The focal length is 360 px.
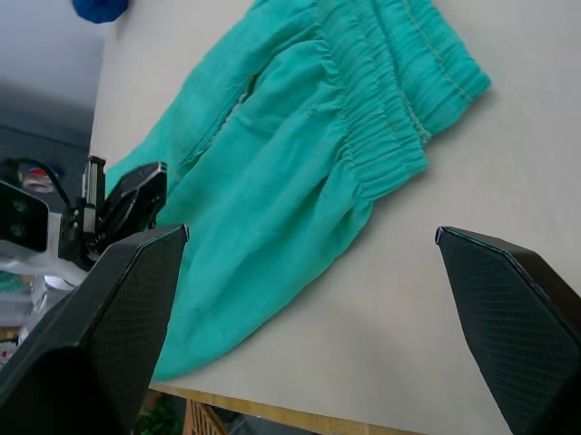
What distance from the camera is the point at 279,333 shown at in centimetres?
18.8

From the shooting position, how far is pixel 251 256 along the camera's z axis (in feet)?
0.596

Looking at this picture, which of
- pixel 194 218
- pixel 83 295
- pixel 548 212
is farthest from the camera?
pixel 194 218

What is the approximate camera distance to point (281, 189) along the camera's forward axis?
17.2 centimetres

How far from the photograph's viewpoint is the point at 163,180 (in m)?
0.235

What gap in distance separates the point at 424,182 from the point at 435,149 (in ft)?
0.043

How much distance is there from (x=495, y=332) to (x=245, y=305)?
0.140 metres

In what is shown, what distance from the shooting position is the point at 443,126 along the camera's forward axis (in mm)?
131

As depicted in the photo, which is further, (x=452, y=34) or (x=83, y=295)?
(x=452, y=34)

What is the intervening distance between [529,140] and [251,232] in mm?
122

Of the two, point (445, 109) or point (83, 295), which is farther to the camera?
point (445, 109)

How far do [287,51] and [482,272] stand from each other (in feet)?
0.478

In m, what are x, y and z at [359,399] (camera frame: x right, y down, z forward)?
(0.028, 0.076, 0.145)

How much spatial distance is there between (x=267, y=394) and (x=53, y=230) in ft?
0.612

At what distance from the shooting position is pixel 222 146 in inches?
8.73

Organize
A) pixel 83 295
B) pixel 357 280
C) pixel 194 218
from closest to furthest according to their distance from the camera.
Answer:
pixel 83 295, pixel 357 280, pixel 194 218

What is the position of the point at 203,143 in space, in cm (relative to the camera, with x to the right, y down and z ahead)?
(-6.1, -5.0, 25.2)

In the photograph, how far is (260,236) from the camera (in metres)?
0.175

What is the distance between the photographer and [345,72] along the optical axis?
15.9cm

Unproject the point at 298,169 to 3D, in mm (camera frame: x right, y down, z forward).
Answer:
(4, -20, 166)

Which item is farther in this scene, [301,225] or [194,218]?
[194,218]

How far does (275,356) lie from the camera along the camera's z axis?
0.188 m

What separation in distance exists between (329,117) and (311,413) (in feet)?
0.451
